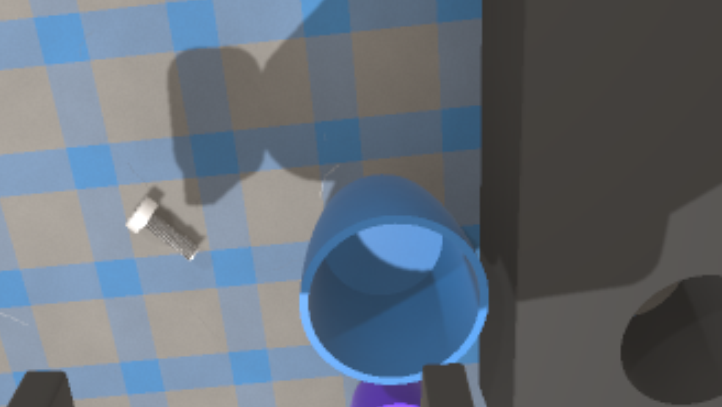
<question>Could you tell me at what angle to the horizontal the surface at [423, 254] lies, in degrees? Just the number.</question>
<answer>1</answer>
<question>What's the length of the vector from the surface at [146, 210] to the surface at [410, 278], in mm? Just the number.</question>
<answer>86</answer>
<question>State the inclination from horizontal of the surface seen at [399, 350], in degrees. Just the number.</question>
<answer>87</answer>
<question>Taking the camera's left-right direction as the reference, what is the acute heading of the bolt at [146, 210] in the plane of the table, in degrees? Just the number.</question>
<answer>42</answer>
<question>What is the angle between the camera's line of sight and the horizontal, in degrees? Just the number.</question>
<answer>71</answer>
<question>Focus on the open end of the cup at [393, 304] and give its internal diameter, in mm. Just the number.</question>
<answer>45</answer>
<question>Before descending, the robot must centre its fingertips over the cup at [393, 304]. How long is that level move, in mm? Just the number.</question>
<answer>36</answer>
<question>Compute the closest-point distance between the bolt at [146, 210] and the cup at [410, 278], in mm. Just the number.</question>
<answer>36</answer>
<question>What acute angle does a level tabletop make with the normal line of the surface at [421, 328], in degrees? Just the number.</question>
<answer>4</answer>
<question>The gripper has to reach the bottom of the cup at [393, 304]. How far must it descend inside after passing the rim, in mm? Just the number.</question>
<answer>45</answer>
